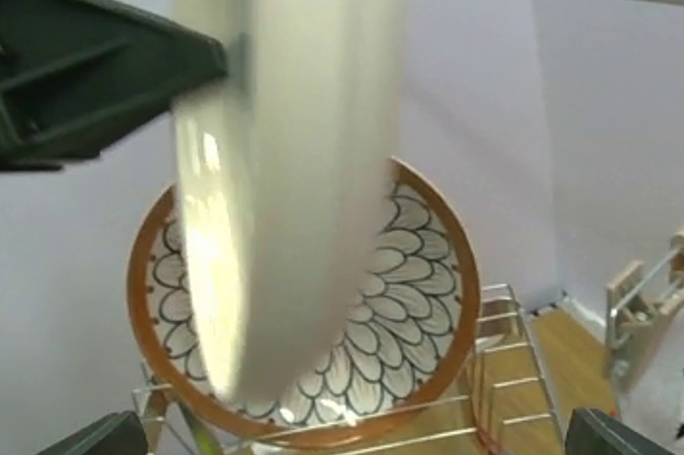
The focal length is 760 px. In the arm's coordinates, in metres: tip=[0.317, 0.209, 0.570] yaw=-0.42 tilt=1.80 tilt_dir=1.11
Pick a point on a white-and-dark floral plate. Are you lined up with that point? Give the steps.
White-and-dark floral plate: pixel (396, 325)
Going straight down, the gripper lands at: (350, 428)
Gap right in the image: about -0.017 m, ignoring height (the point only appears right of the landing spot because of the viewpoint)
Gap up in the image: about 0.275 m
Image right, in the arm's axes = (cos(yaw), sin(yaw)) = (cos(-0.42), sin(-0.42)) = (0.913, -0.408)
Image up, in the arm's axes = (-sin(yaw), cos(yaw)) = (0.408, 0.913)
Move = gap right * image right + gap up * image up = -0.017 * (0.913, -0.408) + 0.275 * (0.408, 0.913) = (0.097, 0.258) m
New position = tip + move = (0.317, 0.209) + (0.097, 0.258) = (0.414, 0.467) m
Length of the move = sqrt(0.097^2 + 0.258^2) = 0.276 m
Lined up (within 0.02 m)? 0.276 >= 0.02, so no
